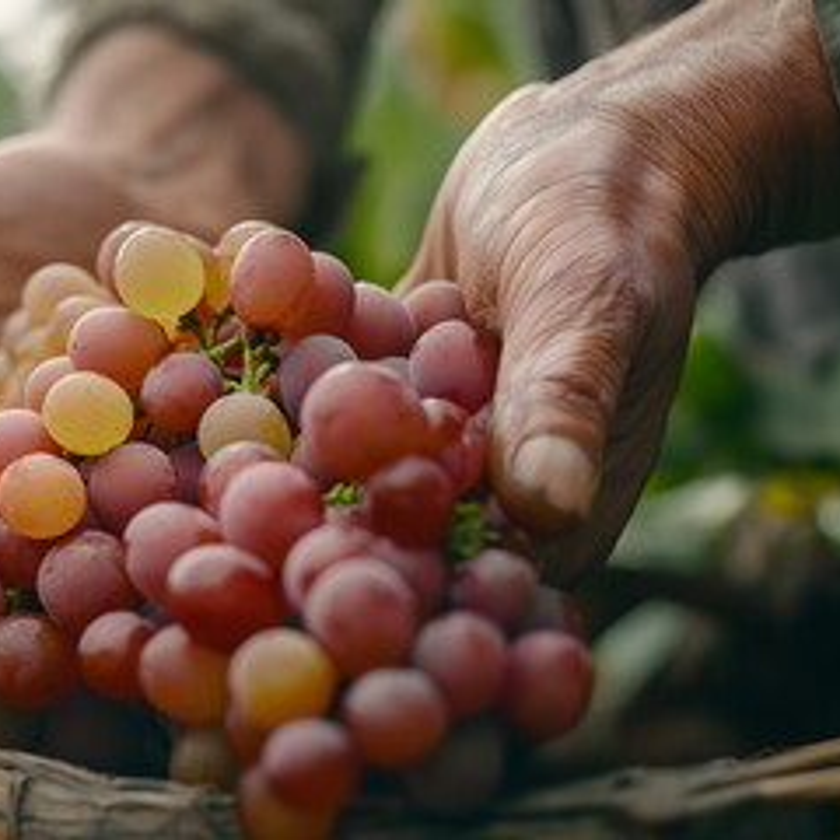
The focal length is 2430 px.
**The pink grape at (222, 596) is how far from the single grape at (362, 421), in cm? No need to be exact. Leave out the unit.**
4

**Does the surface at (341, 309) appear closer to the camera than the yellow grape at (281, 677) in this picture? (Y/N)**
N

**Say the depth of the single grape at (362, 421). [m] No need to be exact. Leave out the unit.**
0.45

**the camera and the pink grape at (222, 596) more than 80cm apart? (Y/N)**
N

